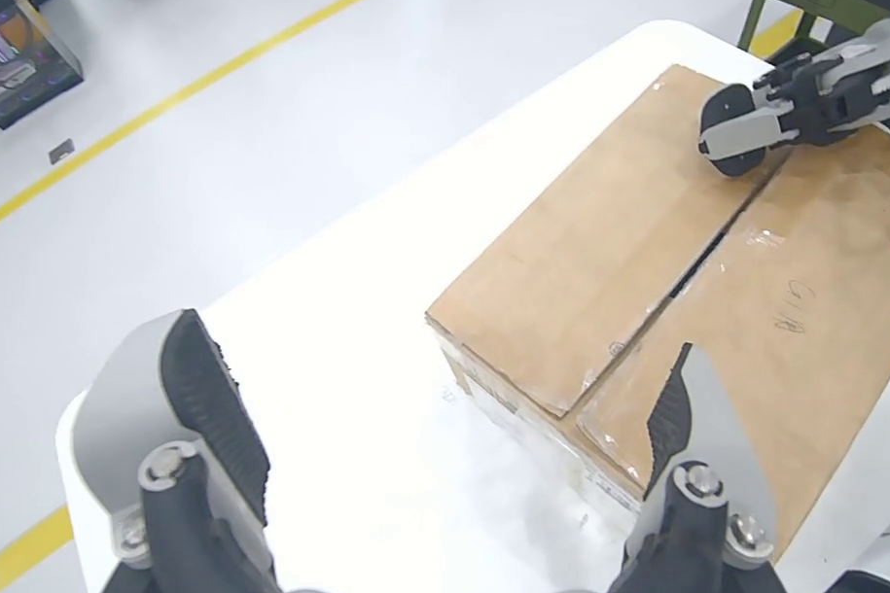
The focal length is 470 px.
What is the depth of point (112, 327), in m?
1.43
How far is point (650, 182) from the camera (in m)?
0.34
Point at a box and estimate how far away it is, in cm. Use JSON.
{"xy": [806, 269], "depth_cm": 28.7}
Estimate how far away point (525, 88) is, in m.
1.60
